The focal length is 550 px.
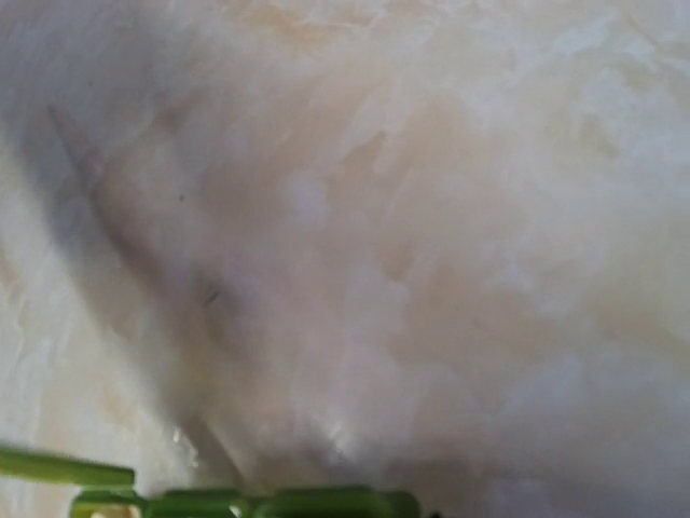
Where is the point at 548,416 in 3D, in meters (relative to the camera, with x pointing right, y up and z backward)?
(0.041, -0.031, -0.103)

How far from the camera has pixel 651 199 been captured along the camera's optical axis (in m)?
0.104

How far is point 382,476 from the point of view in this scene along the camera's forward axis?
0.114m

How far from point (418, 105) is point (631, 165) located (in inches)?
2.13

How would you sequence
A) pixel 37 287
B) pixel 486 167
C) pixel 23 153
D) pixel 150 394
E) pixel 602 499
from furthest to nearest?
pixel 23 153 → pixel 37 287 → pixel 150 394 → pixel 486 167 → pixel 602 499

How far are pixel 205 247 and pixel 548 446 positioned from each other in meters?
0.104

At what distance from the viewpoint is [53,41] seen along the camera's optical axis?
9.60 inches

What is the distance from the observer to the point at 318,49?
15.7 cm

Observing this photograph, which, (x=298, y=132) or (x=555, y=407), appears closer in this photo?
(x=555, y=407)

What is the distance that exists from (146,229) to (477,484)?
12.4 cm

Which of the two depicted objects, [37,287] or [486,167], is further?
[37,287]

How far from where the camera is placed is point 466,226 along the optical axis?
0.122m

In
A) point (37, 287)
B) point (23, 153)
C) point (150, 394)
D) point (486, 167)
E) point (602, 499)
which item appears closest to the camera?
point (602, 499)

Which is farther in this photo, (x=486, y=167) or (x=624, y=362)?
(x=486, y=167)

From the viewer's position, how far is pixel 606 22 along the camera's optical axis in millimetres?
119

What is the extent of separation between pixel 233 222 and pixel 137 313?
1.66 inches

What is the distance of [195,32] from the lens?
188 millimetres

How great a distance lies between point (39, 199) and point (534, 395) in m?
0.197

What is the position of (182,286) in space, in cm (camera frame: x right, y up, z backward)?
(-4.5, -0.8, -15.6)

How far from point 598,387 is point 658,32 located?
0.082m

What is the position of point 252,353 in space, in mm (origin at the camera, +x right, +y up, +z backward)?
(-22, -24, -138)

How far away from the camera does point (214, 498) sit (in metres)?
0.110

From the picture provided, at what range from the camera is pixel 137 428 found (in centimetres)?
15.0
